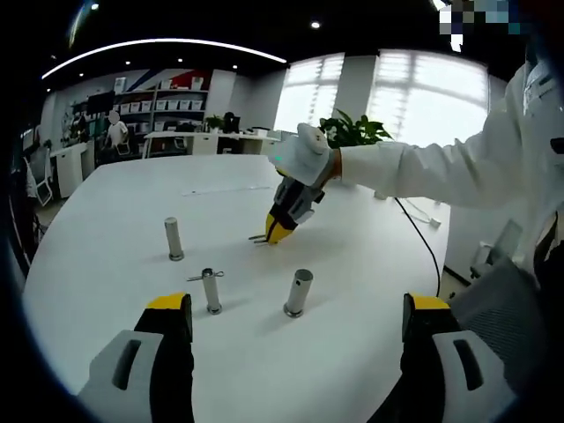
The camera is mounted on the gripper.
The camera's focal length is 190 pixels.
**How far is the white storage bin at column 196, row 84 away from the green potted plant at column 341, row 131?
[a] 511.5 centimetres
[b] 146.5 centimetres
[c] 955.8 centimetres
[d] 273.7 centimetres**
[a]

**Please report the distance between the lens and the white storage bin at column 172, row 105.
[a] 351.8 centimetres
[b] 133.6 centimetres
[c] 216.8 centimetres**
[a]

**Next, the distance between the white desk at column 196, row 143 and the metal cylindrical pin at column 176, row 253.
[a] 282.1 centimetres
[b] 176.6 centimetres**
[a]

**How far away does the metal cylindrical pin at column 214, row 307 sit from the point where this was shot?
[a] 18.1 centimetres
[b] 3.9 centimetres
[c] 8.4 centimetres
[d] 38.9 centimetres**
[a]

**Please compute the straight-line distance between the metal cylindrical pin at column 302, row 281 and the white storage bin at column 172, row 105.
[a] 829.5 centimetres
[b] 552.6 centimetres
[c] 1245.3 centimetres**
[b]

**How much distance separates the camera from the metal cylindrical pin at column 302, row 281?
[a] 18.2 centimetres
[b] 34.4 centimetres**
[a]

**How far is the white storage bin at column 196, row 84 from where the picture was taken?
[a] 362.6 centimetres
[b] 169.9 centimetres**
[a]

